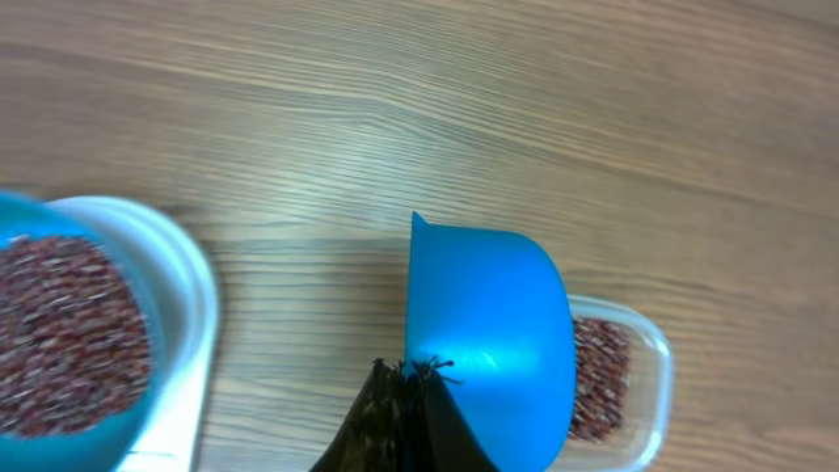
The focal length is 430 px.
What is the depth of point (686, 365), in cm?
36.9
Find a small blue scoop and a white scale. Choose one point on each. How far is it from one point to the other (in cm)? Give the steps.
Small blue scoop: pixel (488, 299), depth ≈ 11.4 cm
White scale: pixel (176, 268), depth ≈ 26.7 cm
Offset across the image ≈ 17.1 cm
Depth offset = 26.7 − 11.4 = 15.3 cm
Distance = √(offset across the image² + depth offset²) = √(17.1² + 15.3²) = 22.9 cm
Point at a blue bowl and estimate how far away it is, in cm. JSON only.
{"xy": [92, 451], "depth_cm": 24.4}
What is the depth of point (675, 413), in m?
0.367
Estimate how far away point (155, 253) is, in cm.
26.3
